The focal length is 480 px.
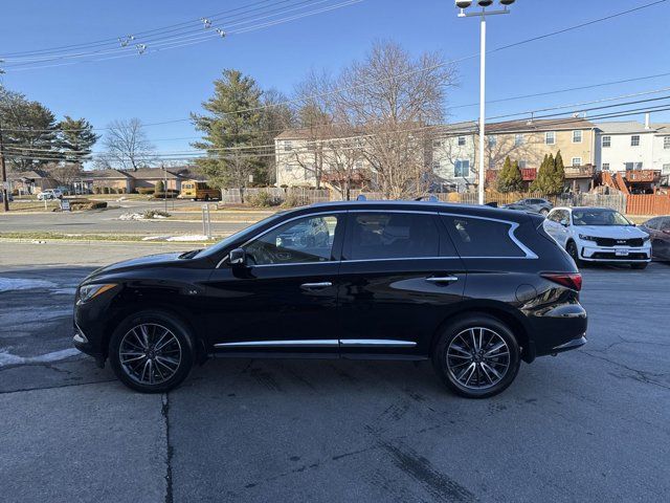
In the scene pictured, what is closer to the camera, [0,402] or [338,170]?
[0,402]

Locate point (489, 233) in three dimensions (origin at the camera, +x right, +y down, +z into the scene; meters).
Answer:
(1.42, -0.17, 4.41)

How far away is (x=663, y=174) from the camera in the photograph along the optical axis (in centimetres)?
5356

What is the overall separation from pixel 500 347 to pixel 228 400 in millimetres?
2440

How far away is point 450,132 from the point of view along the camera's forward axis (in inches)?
1390

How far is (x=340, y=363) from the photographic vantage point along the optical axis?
202 inches

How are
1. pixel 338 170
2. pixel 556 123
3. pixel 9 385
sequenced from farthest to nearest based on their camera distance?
pixel 556 123 > pixel 338 170 > pixel 9 385

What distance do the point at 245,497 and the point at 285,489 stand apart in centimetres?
24

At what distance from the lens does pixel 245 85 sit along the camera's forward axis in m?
57.8

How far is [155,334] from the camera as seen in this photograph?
14.1 ft

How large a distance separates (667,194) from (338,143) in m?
25.3

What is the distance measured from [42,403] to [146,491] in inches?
72.7

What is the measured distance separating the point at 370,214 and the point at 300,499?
2.45 meters

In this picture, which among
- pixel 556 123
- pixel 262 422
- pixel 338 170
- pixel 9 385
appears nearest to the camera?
pixel 262 422

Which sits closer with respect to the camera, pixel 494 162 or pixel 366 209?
pixel 366 209

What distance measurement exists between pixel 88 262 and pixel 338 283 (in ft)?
39.1

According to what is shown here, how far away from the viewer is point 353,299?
4.18 meters

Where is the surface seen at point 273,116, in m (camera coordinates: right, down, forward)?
(-7.94, -17.44, 62.19)

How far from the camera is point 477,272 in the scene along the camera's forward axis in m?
4.21

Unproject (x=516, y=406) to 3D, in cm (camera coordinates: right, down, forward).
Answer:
(158, 134, 416)

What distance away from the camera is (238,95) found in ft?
189

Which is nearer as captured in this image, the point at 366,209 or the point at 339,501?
the point at 339,501

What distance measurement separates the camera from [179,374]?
170 inches
